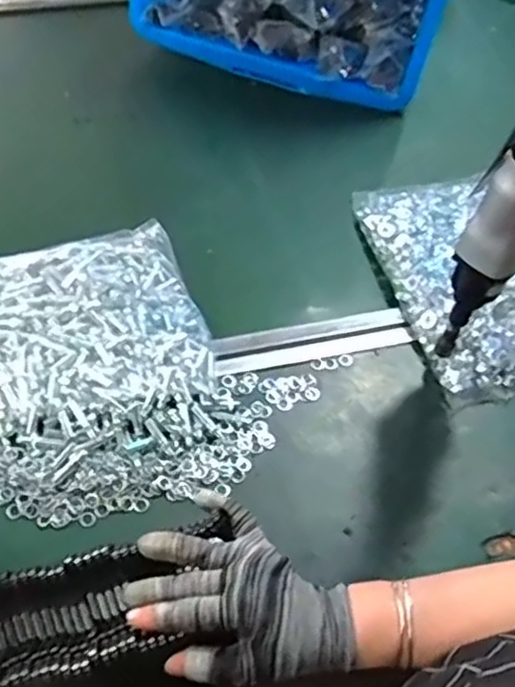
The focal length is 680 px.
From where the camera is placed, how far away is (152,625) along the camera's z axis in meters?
0.451

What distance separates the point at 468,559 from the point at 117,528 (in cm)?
29.1

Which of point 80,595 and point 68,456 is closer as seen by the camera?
point 80,595

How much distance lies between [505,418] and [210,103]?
20.61 inches

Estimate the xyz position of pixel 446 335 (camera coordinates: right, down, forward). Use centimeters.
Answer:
(17.2, -0.7, 62.6)

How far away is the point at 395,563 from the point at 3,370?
374 millimetres

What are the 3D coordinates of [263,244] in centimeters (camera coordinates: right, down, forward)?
(0.6, -11.3, 79.2)

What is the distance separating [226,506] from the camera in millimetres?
502

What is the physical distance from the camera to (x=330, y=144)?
0.859m

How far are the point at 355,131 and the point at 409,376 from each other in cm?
37.7

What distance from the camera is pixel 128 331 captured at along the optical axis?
62.2 centimetres

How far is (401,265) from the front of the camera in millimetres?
706

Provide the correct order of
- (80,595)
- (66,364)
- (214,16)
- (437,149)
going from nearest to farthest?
(80,595) → (66,364) → (214,16) → (437,149)

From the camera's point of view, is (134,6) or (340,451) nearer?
(340,451)

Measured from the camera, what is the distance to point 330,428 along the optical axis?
24.10 inches

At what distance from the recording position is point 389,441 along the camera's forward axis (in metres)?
0.613

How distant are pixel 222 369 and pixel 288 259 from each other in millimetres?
200

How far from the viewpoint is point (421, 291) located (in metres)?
0.679

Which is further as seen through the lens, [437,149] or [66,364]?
[437,149]

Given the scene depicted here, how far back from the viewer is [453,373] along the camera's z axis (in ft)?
2.111

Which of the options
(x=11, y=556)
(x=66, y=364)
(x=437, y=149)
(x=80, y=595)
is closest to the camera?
(x=80, y=595)

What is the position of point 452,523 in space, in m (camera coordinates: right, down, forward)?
(0.166, 0.154, 0.576)
